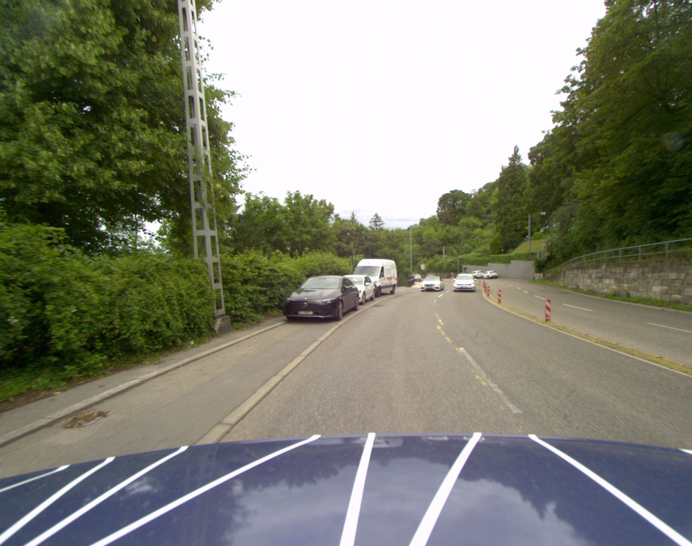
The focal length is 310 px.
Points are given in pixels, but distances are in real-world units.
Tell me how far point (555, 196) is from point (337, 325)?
143 ft

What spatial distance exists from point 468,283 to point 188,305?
963 inches

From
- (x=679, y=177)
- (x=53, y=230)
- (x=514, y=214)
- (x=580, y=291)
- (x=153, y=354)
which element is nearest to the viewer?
(x=153, y=354)

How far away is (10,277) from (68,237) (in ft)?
15.0

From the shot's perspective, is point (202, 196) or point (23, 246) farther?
point (202, 196)

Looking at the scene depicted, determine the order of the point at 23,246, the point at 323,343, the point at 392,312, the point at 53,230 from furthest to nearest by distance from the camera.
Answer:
1. the point at 392,312
2. the point at 53,230
3. the point at 323,343
4. the point at 23,246

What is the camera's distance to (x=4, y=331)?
13.4 ft

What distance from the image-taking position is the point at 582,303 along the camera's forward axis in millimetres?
15523

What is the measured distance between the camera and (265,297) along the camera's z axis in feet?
37.3

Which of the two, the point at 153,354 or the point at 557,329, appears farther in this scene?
the point at 557,329

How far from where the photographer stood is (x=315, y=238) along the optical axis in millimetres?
24909

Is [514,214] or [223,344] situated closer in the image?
[223,344]

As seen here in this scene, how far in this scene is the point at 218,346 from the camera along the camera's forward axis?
740 centimetres

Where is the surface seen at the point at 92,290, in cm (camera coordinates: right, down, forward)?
(-372, 26, 499)

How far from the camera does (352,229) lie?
46897 mm

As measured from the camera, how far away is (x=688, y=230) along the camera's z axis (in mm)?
13133

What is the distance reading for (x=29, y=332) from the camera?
430cm

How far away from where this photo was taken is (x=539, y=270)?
4210cm

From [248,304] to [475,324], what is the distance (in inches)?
277

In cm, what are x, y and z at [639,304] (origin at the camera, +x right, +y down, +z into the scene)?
(1402, 148, 1370)

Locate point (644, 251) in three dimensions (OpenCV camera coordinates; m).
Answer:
(17.03, -1.25, 16.36)

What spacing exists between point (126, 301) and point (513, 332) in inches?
338

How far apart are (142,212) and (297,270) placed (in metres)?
5.62
